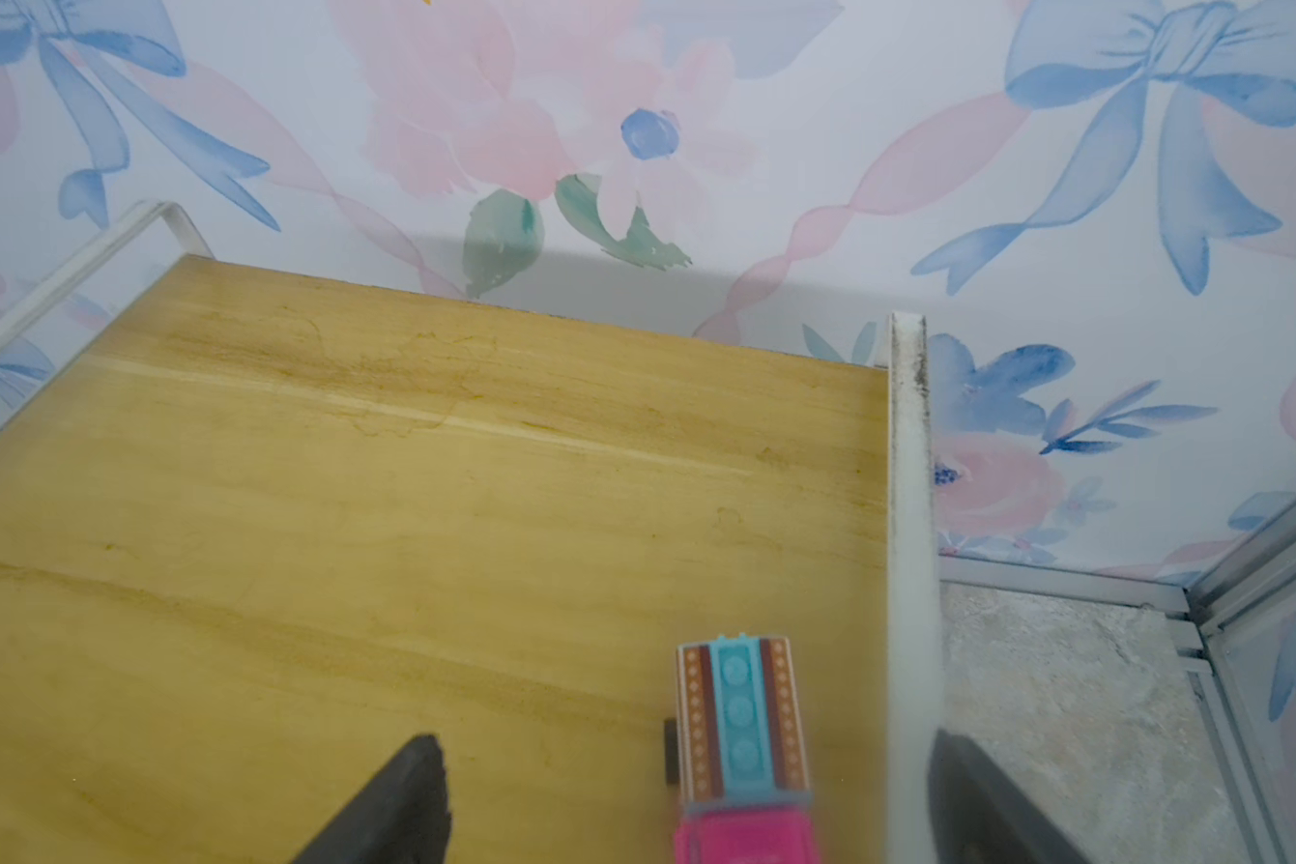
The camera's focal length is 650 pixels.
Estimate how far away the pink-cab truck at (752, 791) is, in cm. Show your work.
Physical size ≈ 2.4 cm
Opposite edges: (679, 796), (809, 788)
Size in the image = √((809 - 679)² + (796 - 788)²) = 130 px
Depth = focal length × physical size / size in the image = 650 × 2.4 / 130 = 12.0 cm
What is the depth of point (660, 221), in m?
0.38
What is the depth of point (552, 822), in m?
0.14
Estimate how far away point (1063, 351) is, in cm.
40.7
